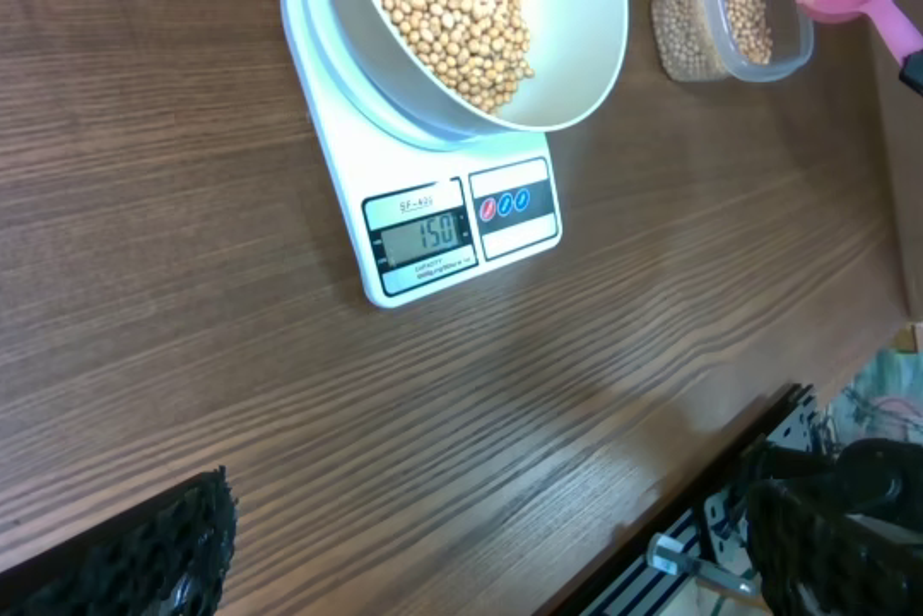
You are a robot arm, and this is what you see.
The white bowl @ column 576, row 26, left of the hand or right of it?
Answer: right
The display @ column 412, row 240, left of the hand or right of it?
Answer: left
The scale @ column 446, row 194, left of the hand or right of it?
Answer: left
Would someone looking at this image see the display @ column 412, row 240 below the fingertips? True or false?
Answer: False.
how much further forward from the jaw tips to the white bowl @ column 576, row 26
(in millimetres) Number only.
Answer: 289
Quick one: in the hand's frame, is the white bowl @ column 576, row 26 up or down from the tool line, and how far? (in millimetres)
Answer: up: 79
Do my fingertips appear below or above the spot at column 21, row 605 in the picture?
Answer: Above.
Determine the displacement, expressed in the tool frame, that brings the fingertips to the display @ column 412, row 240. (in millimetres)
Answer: left: 51, down: 31 and forward: 229
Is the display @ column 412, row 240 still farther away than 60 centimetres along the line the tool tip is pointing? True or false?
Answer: False.
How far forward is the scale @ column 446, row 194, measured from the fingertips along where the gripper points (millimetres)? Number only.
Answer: 251
